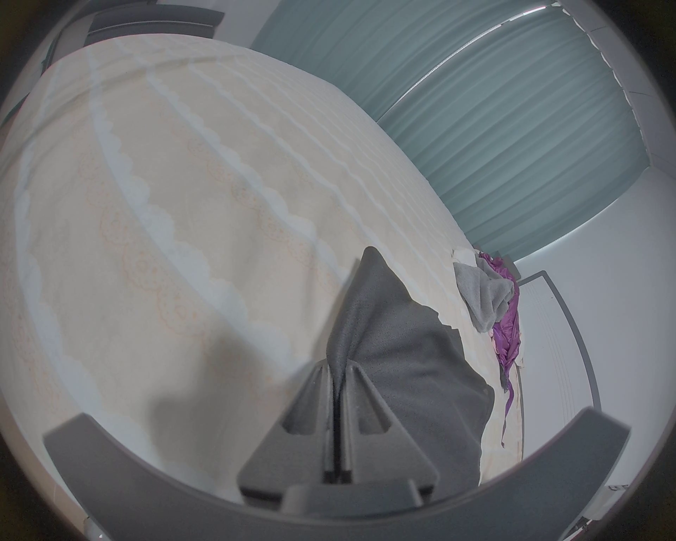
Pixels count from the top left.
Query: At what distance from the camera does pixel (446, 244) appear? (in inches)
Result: Approximately 17.7 inches.
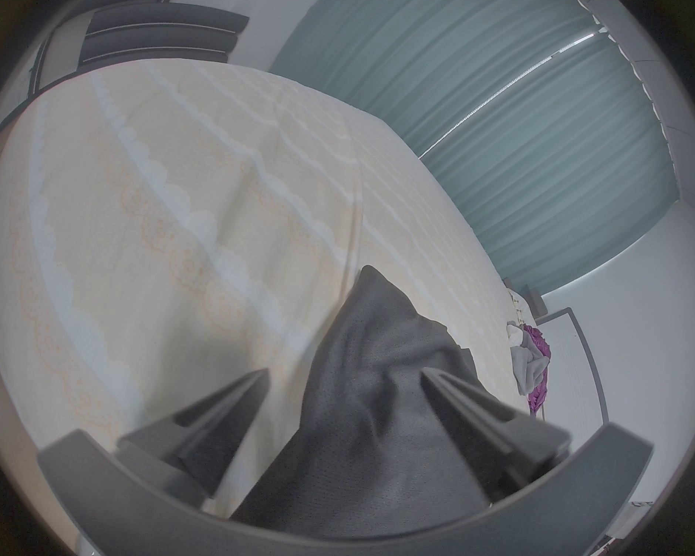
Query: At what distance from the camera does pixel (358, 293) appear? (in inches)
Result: Approximately 5.3 inches.
